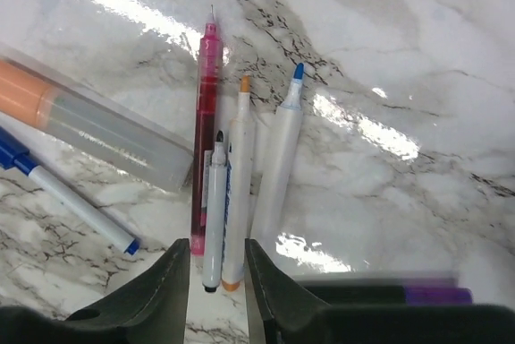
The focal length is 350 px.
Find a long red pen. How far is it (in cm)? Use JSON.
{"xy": [212, 46], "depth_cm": 16.0}
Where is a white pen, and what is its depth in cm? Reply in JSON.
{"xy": [217, 169], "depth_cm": 17.3}
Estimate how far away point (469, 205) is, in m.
0.173
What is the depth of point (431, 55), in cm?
15.5
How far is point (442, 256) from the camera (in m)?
0.183
